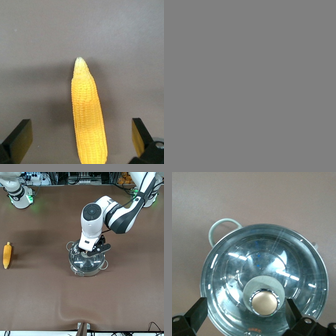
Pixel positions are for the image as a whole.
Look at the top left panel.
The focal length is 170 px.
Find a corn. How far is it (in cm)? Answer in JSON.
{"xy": [89, 120], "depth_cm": 25.7}
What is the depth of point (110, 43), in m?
0.295
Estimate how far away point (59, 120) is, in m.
0.305
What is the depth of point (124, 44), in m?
0.295
